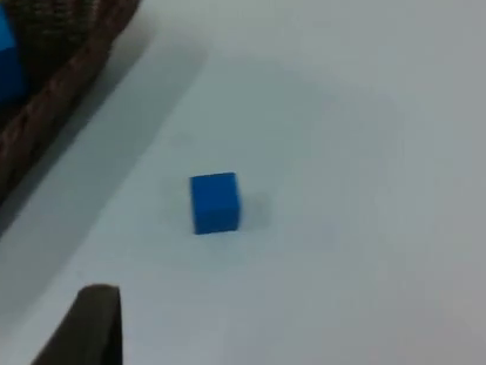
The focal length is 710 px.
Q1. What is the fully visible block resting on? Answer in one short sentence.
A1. The block is resting on a white surface.

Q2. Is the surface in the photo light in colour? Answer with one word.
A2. Yes

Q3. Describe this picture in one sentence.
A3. A small blue block sits on a plain white surface, with part of a dark brown woven basket holding something blue at the upper left and a black gripper finger at the lower left.

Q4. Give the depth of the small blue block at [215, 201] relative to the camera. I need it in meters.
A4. 0.44 m

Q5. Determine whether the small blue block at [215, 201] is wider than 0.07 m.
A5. no

